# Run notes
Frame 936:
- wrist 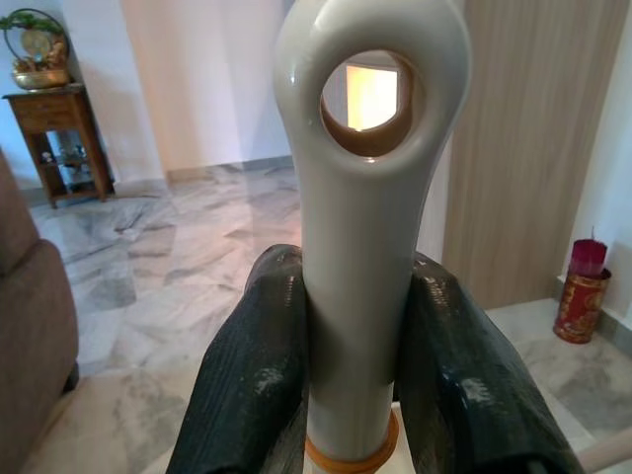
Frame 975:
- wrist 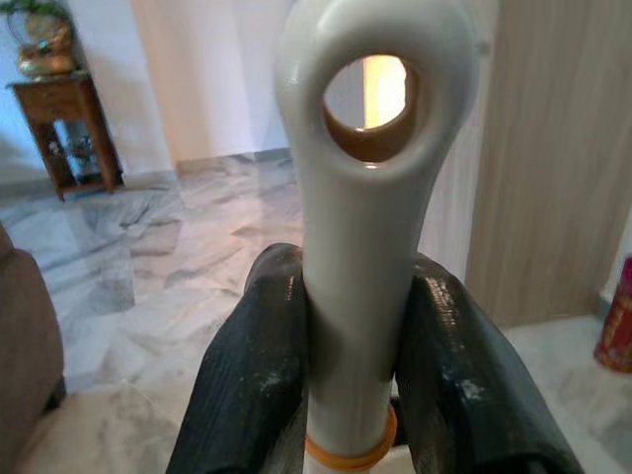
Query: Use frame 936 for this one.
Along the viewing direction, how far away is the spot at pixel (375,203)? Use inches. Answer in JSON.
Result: {"value_in": 2.5}
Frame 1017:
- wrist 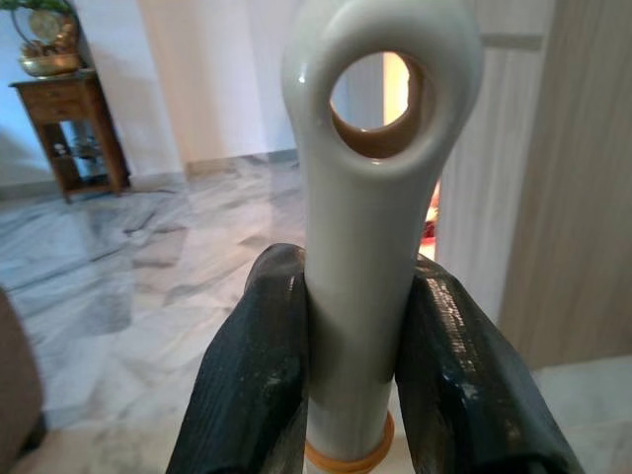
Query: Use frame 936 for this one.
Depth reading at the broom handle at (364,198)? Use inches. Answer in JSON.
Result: {"value_in": 2.5}
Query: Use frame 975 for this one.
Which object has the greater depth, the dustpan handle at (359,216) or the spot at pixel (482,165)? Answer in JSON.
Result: {"value": "spot at pixel (482,165)"}
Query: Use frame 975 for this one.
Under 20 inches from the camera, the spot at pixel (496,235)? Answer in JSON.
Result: {"value": false}
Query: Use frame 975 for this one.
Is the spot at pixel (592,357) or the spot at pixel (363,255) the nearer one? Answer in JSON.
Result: {"value": "spot at pixel (363,255)"}
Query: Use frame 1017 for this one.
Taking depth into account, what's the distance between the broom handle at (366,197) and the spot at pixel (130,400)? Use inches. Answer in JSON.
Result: {"value_in": 46.7}
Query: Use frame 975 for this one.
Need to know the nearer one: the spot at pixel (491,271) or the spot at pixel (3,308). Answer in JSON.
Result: {"value": "spot at pixel (3,308)"}
